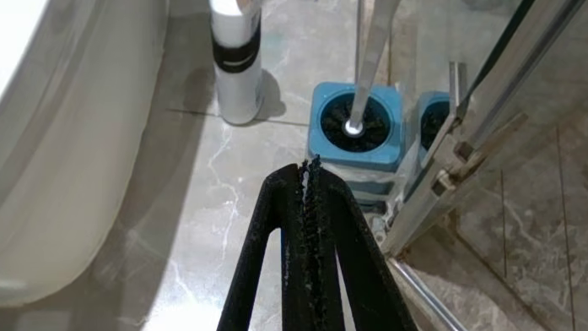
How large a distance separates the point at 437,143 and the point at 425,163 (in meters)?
0.038

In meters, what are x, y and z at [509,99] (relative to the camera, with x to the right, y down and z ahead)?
(0.142, -0.043, 0.378)

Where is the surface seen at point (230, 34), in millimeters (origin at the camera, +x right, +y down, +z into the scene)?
(-75, -152, 641)

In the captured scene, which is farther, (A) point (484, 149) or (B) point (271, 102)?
(B) point (271, 102)

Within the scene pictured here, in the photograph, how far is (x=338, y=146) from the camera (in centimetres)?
61.8

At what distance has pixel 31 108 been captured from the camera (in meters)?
0.401

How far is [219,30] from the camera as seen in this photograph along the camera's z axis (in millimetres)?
638

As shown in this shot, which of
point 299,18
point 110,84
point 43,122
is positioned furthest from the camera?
point 299,18

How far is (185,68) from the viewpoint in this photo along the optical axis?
33.24 inches

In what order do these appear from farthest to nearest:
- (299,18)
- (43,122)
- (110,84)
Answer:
1. (299,18)
2. (110,84)
3. (43,122)

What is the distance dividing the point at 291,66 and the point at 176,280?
0.375m

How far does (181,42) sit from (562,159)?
58.5cm

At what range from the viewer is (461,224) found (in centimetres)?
72.2

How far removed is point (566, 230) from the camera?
726 millimetres

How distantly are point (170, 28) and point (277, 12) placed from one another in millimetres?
175

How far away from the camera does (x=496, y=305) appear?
2.147 ft

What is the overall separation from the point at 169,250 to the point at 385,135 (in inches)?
12.58

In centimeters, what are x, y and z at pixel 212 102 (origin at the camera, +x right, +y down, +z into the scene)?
(-12.5, -9.4, 81.9)

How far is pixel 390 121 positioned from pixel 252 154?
23.4cm

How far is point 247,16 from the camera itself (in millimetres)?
635

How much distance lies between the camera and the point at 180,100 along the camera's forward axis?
81.7cm

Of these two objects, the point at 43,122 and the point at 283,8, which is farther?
the point at 283,8
